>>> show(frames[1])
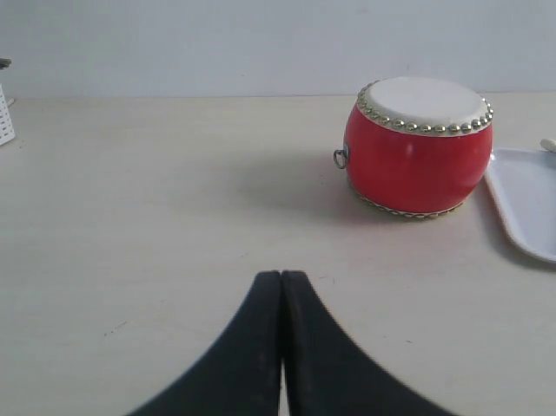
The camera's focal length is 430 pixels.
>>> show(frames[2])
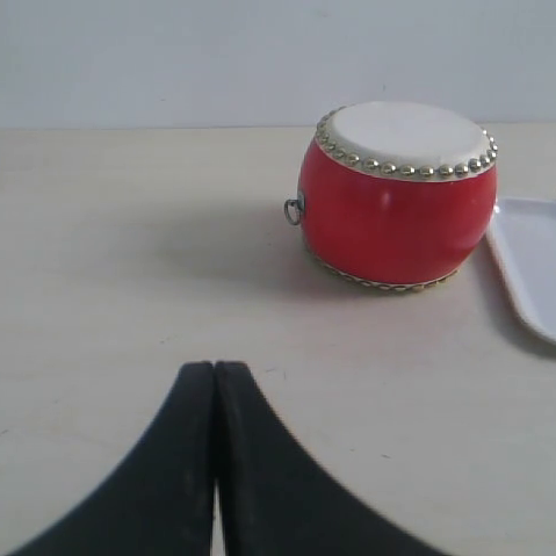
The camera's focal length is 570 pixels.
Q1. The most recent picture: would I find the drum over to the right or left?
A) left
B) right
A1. B

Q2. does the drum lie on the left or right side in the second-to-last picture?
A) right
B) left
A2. A

